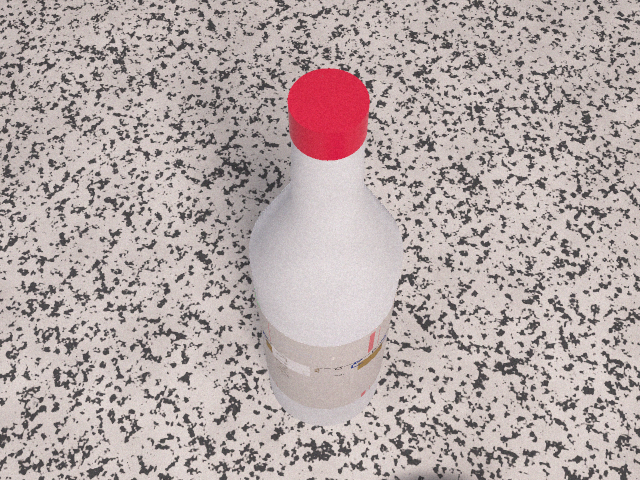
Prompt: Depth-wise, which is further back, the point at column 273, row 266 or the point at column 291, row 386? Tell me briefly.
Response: The point at column 291, row 386 is farther.

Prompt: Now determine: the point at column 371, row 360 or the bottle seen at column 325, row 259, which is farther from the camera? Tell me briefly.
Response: The farther one is the point at column 371, row 360.

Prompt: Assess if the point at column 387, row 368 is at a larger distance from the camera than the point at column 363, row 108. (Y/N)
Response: Y

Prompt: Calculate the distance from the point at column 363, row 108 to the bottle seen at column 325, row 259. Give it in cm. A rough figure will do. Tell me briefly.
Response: Looks like 8 cm.

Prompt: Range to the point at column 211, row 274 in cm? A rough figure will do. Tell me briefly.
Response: It's 59 cm away.

